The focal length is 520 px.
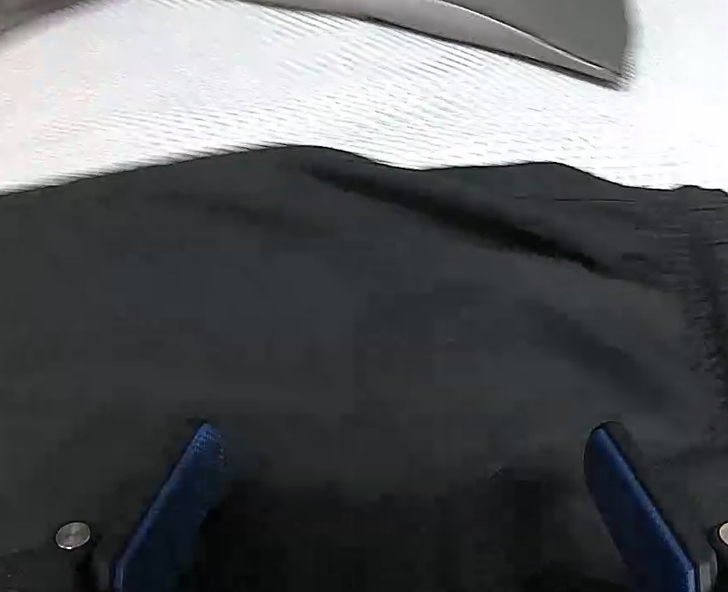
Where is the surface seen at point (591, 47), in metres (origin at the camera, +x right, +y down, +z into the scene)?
(0.178, -0.197, 0.351)

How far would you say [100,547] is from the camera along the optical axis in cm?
7.0

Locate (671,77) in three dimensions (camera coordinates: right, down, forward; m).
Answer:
(0.266, -0.191, 0.368)

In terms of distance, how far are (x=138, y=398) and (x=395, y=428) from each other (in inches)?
3.66

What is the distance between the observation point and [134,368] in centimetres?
18.1

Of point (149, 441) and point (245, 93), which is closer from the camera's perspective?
point (149, 441)

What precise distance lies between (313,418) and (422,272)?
70 mm

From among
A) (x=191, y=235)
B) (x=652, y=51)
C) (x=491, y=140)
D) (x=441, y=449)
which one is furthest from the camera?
(x=652, y=51)

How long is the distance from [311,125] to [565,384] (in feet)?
0.700

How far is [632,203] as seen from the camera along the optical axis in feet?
0.722

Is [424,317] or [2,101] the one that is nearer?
[424,317]

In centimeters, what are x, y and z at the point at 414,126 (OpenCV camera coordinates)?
(3.0, -10.3, 30.3)

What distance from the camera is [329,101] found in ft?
1.043

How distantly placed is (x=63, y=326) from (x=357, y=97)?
227 millimetres

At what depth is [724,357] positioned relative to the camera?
0.165m

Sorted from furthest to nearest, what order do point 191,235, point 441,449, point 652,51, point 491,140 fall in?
point 652,51 → point 491,140 → point 191,235 → point 441,449

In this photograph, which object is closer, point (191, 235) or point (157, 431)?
point (157, 431)

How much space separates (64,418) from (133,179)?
0.133 meters

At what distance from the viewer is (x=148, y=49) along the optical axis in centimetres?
36.9

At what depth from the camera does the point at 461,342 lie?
0.593ft

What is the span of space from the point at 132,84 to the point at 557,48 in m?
0.317

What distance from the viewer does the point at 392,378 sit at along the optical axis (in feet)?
0.573

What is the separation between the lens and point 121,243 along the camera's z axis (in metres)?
0.217
